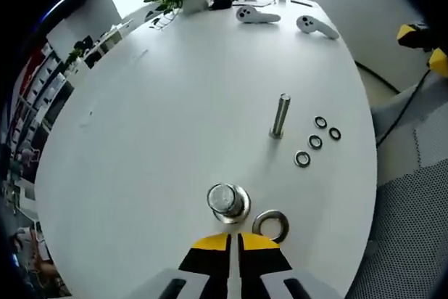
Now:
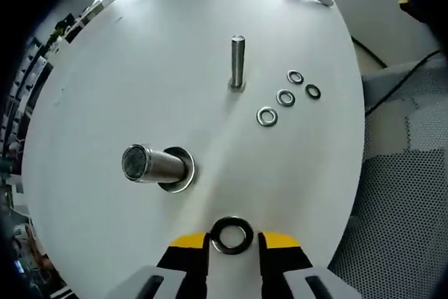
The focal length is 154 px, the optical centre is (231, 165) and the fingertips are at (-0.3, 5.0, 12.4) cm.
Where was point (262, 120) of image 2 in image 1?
[298, 162]
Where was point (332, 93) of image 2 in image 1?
[349, 133]
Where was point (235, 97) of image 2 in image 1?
[276, 143]
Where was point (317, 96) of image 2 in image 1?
[338, 137]
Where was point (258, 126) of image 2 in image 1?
[296, 167]
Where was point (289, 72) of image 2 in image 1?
[315, 118]
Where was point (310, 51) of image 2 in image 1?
[327, 94]
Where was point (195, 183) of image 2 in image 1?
[247, 215]
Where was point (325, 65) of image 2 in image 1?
[341, 106]
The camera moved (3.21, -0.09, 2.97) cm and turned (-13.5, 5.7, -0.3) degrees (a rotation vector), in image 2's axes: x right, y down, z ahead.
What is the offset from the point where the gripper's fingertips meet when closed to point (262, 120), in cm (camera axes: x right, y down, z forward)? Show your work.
Match in image 1: (298, 162)
Lens distortion: too large to triangulate
Depth ≈ 13.3 cm
Right of the camera ≈ 2.7 cm
Down from the camera ≈ -4.1 cm
Offset = (right, down, depth) - fingertips = (2.7, -4.1, 13.3) - (-0.3, 5.0, 12.4) = (3.0, -9.1, 0.9) cm
Between the fingers? no
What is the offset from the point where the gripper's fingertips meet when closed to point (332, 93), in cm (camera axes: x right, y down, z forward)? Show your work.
Match in image 1: (349, 133)
Lens distortion: too large to triangulate
Depth ≈ 13.7 cm
Right of the camera ≈ 11.8 cm
Down from the camera ≈ -8.5 cm
Offset = (right, down, depth) - fingertips = (11.8, -8.5, 13.7) - (-0.3, 5.0, 12.4) = (12.1, -13.5, 1.3) cm
Between the fingers? no
